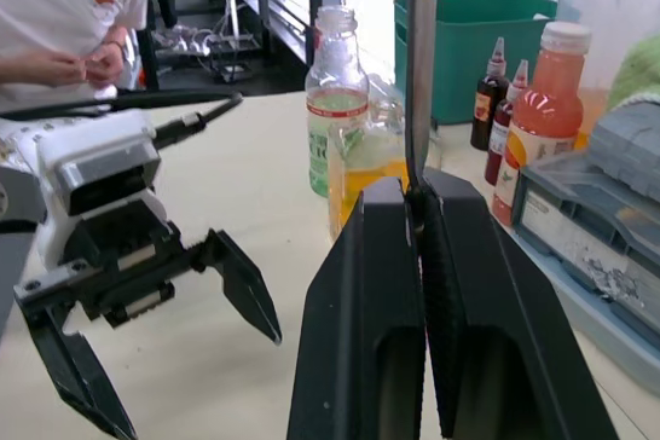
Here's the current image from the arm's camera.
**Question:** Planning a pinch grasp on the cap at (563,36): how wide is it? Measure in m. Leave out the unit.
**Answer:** 0.038

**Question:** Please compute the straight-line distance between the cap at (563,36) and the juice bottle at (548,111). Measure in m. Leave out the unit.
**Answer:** 0.065

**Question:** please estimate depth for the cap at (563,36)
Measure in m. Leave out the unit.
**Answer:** 0.398

